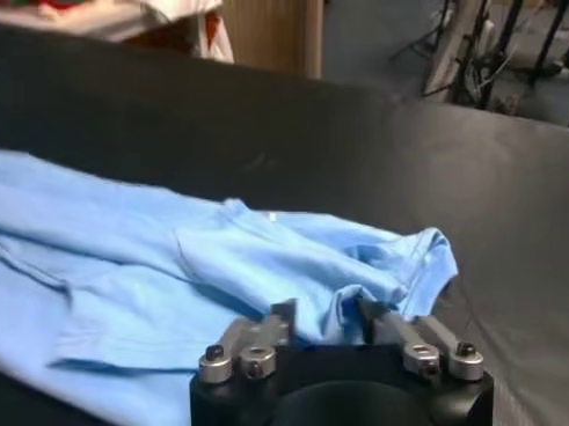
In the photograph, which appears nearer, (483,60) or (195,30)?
(195,30)

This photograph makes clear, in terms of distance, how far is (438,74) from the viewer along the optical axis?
230.0 centimetres

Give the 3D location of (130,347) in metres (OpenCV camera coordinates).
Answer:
(-0.098, 0.086, 0.247)

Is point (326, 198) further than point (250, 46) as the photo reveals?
No

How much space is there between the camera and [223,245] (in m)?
0.279

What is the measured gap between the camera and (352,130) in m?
0.463

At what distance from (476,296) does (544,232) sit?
11.4 cm

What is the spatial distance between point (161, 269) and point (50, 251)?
84 millimetres

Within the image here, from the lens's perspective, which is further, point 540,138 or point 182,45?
point 182,45

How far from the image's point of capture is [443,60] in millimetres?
2248

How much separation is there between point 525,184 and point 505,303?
17.3 cm

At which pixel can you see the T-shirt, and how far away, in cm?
(144, 278), 28.0 cm

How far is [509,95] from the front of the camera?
2617 mm

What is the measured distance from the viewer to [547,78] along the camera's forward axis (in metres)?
2.914

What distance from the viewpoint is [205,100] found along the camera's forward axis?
0.523 meters

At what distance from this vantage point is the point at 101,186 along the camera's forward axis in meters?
0.350

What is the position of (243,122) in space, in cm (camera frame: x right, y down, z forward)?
(-4.9, -11.2, 47.6)

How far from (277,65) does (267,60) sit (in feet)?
0.194
